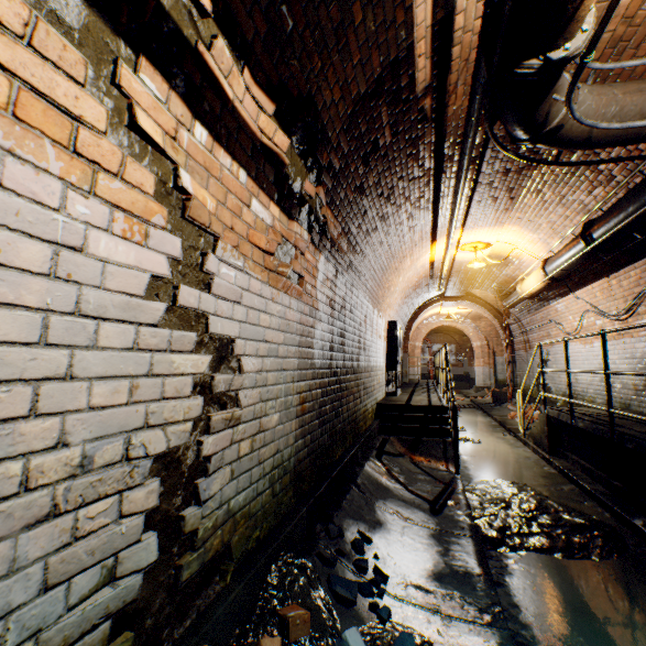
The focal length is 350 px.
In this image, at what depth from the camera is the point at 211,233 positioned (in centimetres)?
164

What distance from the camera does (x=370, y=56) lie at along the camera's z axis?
8.85 feet

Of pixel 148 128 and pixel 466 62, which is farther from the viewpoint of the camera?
pixel 466 62

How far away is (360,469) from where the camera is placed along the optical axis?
4.43 metres

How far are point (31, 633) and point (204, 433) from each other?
782 mm

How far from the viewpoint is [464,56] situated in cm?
330

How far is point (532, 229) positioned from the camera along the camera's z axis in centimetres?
734

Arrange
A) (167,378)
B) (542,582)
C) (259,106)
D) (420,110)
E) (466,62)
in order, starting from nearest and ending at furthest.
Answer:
(167,378) < (259,106) < (542,582) < (466,62) < (420,110)

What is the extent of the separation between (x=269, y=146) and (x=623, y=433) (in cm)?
503

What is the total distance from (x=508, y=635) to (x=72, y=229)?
10.2 ft

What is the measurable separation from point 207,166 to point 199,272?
493 mm

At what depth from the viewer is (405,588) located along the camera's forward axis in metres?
2.56

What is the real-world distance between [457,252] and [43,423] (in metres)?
9.55

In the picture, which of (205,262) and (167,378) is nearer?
(167,378)

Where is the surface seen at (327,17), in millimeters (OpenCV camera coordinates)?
(30, -1924, 2164)

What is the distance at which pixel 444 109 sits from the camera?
3.90 metres

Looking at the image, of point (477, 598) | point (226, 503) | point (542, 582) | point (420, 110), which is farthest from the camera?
point (420, 110)

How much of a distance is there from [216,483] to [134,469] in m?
0.57

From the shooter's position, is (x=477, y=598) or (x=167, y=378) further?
(x=477, y=598)

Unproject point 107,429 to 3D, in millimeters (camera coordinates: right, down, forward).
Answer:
(-687, 339, 1156)

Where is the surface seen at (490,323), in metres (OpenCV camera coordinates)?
(9.66, -0.03, 20.00)

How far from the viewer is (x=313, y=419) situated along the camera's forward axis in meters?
3.20

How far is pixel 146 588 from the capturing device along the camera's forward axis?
1315mm
